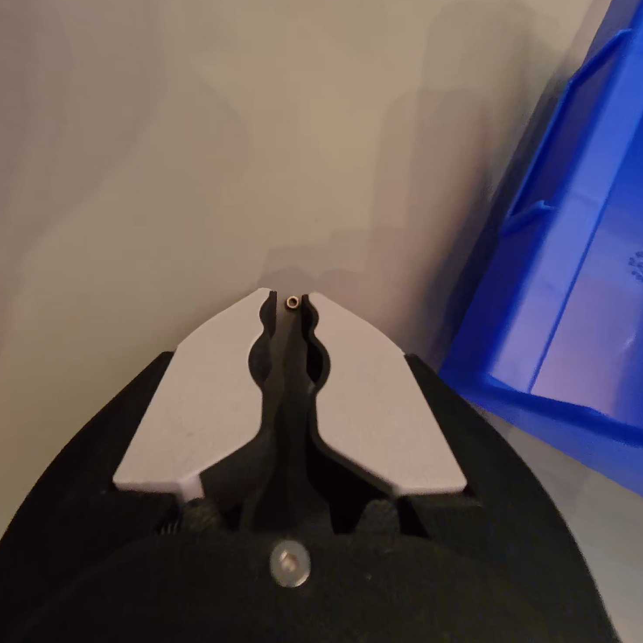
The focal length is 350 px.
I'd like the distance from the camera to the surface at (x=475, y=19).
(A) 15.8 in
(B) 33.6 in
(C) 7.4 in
C
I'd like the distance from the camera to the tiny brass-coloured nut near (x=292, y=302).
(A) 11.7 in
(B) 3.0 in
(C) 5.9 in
C
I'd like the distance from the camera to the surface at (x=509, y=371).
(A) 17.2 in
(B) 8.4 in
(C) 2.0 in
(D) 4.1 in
D
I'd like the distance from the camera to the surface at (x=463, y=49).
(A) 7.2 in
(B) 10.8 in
A
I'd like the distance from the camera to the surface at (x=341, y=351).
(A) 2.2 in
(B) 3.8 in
B
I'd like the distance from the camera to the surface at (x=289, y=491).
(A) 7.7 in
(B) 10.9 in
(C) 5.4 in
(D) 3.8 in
C
